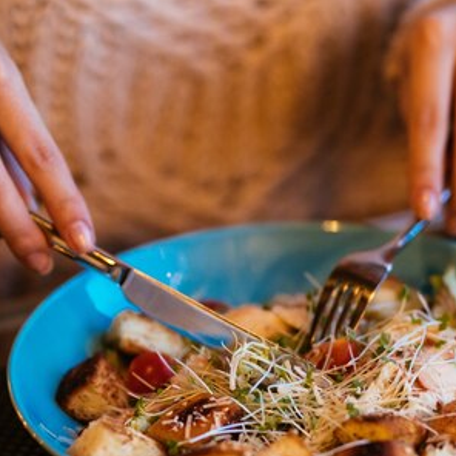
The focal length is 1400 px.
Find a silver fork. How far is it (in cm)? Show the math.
Pixel: (355, 285)
Endpoints: (302, 352), (419, 219)
Size in the image = sqrt((419 - 302)**2 + (352 - 219)**2) = 177 px
Actual size ~ 7.3 cm
Depth = focal length * actual size / size in the image = 1400 * 7.3 / 177 = 57.7 cm
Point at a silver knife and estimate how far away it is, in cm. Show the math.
Pixel: (154, 295)
Endpoints: (31, 214), (262, 341)
Size in the image = sqrt((262 - 31)**2 + (341 - 214)**2) = 264 px
Actual size ~ 10.4 cm
Depth = focal length * actual size / size in the image = 1400 * 10.4 / 264 = 55.2 cm
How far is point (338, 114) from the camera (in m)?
0.77
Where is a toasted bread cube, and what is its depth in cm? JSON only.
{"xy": [117, 449], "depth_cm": 48.5}
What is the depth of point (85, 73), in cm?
70.4
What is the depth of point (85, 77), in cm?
70.6
